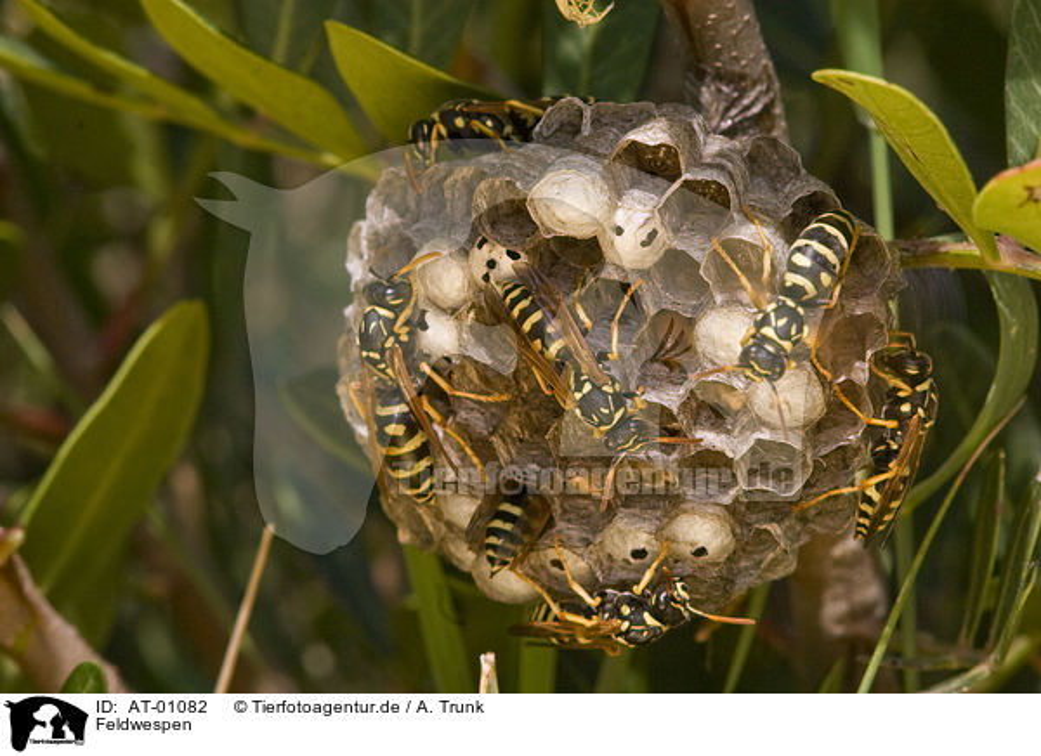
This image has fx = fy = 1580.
Q1. Measure how far the paper wasp at (573, 359) and the green leaf at (115, 460) are from each other.
[A] 0.02 meters
[B] 0.04 meters
A1. B

Q2. In this picture, how far from the camera is the green leaf at (115, 460)?
[A] 0.12 meters
[B] 0.32 meters
[C] 0.53 meters
[D] 0.20 meters
A2. A

Q3. How far does the yellow and black wasp body at (401, 385) lie from the point of view of this shot?
[A] 0.05 meters
[B] 0.22 meters
[C] 0.48 meters
[D] 0.10 meters
A3. D

Q4. Estimate, in the real 3D scene, the distance from the yellow and black wasp body at (401, 385) to the point at (752, 162). [metres]
A4. 0.03 meters

Q5. Camera-to-paper wasp at (573, 359) range?
[A] 0.20 meters
[B] 0.10 meters
[C] 0.05 meters
[D] 0.02 meters
A5. B

Q6. What is the distance between the camera and the point at (752, 162)?
[A] 0.10 meters
[B] 0.05 meters
[C] 0.02 meters
A6. A

Q7. How far does the point at (949, 633) lie from the point of view of this shot?
[A] 0.24 meters
[B] 0.11 meters
A7. B

Q8. Looking at this photo, what's the depth of the point at (320, 238)?
[A] 0.05 meters
[B] 0.12 meters
[C] 0.03 meters
[D] 0.08 meters
A8. B

